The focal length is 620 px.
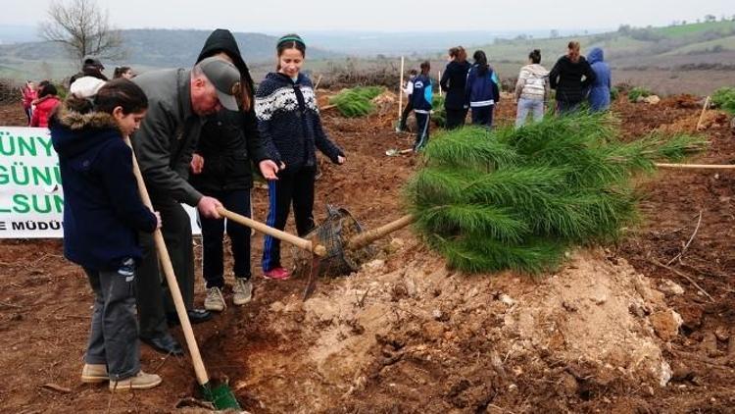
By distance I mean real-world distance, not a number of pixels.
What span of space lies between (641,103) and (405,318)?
1611 cm

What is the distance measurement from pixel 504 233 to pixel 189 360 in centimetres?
199

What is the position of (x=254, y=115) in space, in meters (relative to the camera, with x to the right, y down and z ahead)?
(-0.75, -0.61, 4.10)

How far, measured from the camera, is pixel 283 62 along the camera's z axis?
4164 mm

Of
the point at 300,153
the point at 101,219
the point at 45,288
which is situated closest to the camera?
the point at 101,219

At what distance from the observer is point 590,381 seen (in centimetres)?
307

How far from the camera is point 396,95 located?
20125 millimetres

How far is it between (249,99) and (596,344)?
97.9 inches

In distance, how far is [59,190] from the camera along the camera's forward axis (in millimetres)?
6199

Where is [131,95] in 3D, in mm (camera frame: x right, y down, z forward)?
(-1110, -524, 2922)

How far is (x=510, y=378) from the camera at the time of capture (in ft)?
10.3

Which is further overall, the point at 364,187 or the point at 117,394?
the point at 364,187

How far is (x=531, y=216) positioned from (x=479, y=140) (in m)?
0.63

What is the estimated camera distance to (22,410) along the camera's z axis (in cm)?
315

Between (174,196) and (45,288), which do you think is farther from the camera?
(45,288)

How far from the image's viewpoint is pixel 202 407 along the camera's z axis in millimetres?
3148

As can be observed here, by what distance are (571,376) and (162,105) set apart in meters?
2.54

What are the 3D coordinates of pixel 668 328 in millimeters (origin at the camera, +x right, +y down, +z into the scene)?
(1738, 698, 3578)

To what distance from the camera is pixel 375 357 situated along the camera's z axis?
357 centimetres

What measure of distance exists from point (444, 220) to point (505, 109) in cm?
1487

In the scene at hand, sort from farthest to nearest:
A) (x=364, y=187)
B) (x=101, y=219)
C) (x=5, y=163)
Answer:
(x=364, y=187)
(x=5, y=163)
(x=101, y=219)

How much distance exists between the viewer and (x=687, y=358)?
11.0 feet

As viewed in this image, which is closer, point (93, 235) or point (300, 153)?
point (93, 235)
